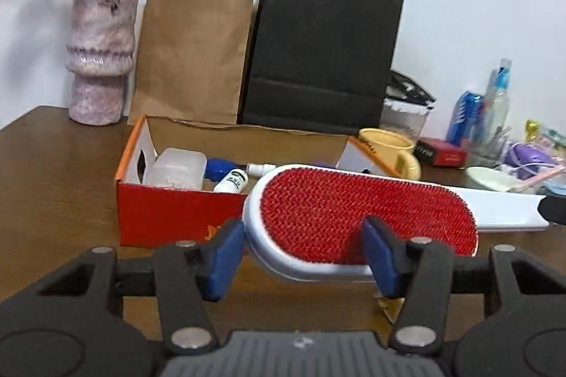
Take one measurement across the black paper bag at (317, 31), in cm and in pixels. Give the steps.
Real size ≈ 25.4 cm
Edges: (256, 20), (394, 45)
Size in the image = √((394 - 256)² + (45 - 20)²) = 140 px
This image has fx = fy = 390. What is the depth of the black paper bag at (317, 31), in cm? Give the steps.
Depth = focal length × real size / size in the image = 390 × 25.4 / 140 = 70.8 cm
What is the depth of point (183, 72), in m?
0.668
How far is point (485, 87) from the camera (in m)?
0.881
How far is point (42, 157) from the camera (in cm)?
45.9
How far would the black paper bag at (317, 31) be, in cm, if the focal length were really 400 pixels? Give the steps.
Depth = focal length × real size / size in the image = 400 × 25.4 / 140 = 72.6 cm
